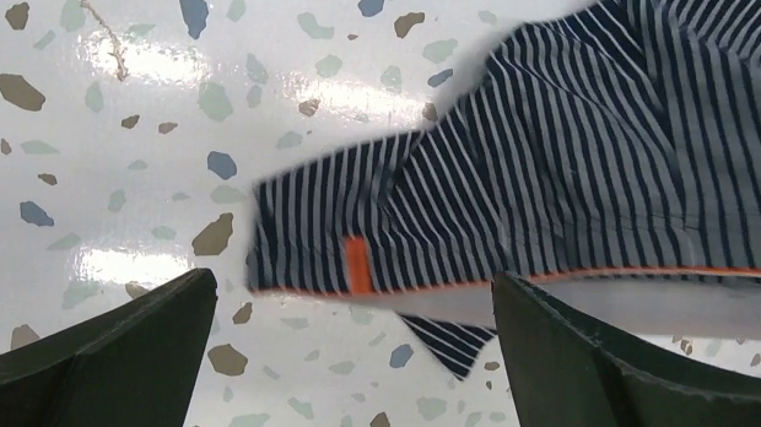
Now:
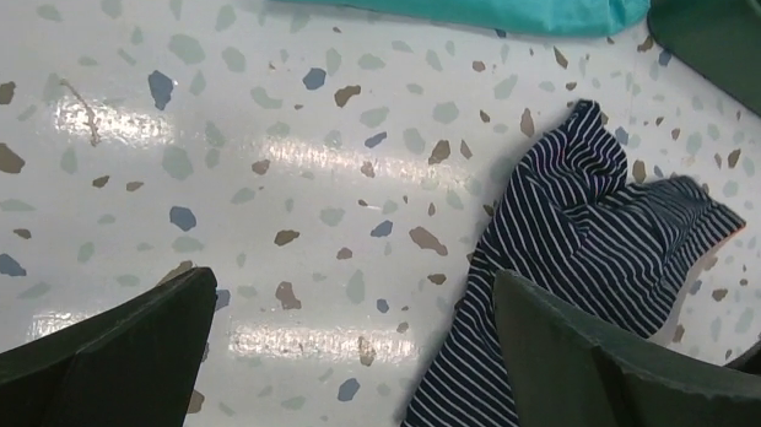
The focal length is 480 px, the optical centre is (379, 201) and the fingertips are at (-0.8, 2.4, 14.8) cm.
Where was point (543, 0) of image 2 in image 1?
out of view
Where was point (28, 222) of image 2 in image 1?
[53, 166]
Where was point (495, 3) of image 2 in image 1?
out of view
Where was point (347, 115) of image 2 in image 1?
[409, 48]
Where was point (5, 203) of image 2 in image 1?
[26, 144]
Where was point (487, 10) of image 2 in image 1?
out of view
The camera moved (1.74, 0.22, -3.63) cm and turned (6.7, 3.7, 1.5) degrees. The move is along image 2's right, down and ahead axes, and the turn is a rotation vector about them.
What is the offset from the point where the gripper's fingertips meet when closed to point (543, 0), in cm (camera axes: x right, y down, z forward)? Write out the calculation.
Same point in image 1: out of view, so can't triangulate
Depth by eye ≈ 31.6 cm
Right of the camera ≈ 10.9 cm
Down from the camera ≈ -13.4 cm
From the fingertips = (right, down, depth) − fingertips = (10.9, -13.4, 31.6) − (-0.8, 2.4, 14.8) = (11.7, -15.8, 16.8) cm
Between the fingers? no
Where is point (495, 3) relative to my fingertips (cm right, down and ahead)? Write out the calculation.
Same point in image 1: out of view, so can't triangulate
Depth by eye ≈ 30.3 cm
Right of the camera = (x − centre x) × depth / focal length = (495 − 379) × 30.3 / 480 = 7.3 cm
Down from the camera = (y − centre y) × depth / focal length = (3 − 201) × 30.3 / 480 = -12.5 cm
From the fingertips = (right, down, depth) − fingertips = (7.3, -12.5, 30.3) − (-0.8, 2.4, 14.8) = (8.1, -14.9, 15.5) cm
Between the fingers? no
